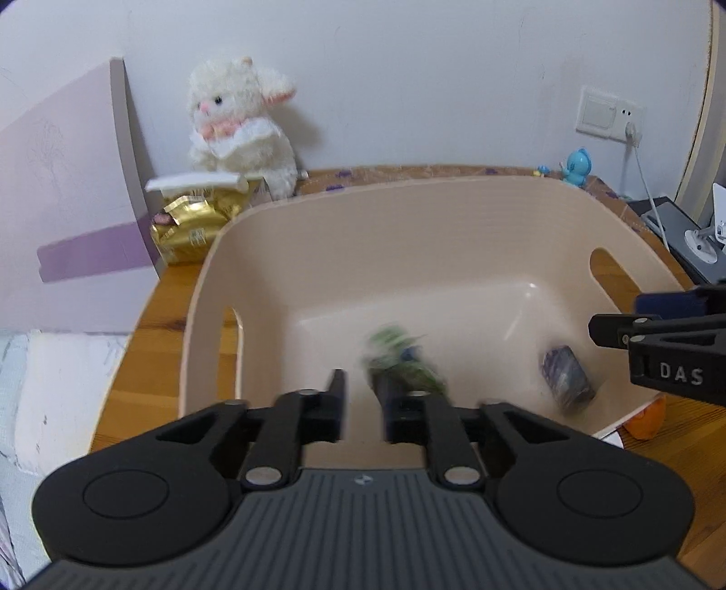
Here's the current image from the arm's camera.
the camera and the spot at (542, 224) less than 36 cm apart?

yes

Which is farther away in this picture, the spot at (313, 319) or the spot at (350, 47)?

the spot at (350, 47)

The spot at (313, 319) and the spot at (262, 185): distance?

20.9 cm

